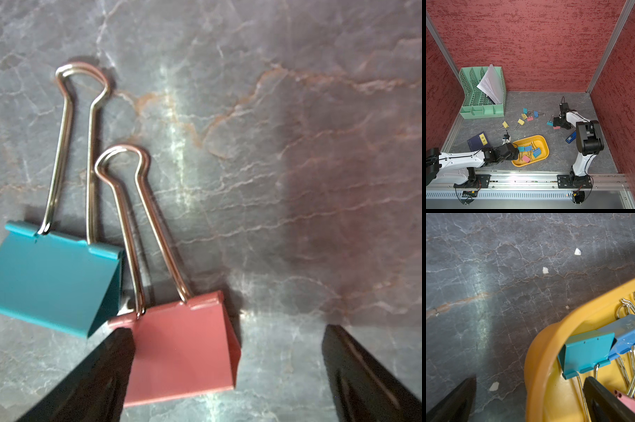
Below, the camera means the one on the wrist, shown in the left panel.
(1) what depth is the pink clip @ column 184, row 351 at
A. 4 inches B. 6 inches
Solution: A
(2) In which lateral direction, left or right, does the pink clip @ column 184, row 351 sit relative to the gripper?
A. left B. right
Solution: A
